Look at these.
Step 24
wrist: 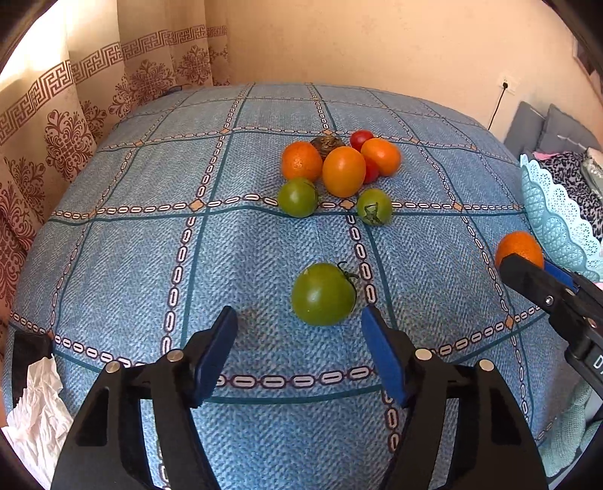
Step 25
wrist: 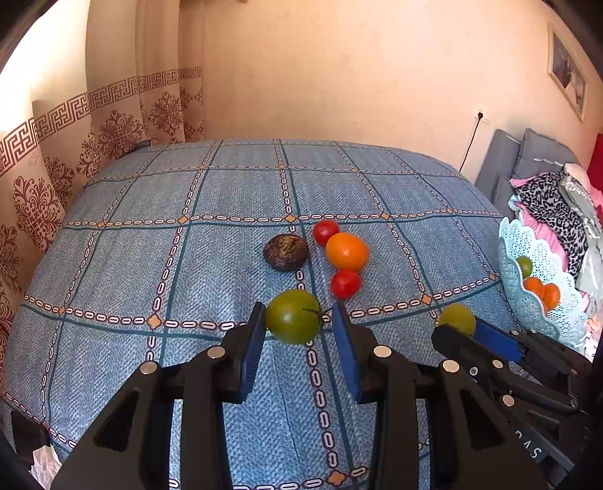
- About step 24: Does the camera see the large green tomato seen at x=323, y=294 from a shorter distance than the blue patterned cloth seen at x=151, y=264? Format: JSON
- {"value": true}
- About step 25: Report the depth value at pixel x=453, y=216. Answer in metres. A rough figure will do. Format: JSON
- {"value_m": 0.30}
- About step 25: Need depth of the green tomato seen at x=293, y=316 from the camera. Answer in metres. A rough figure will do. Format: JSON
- {"value_m": 0.11}
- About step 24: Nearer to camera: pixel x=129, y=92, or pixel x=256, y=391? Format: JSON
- {"value": "pixel x=256, y=391"}
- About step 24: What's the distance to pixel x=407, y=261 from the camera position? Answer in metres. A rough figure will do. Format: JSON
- {"value_m": 0.16}
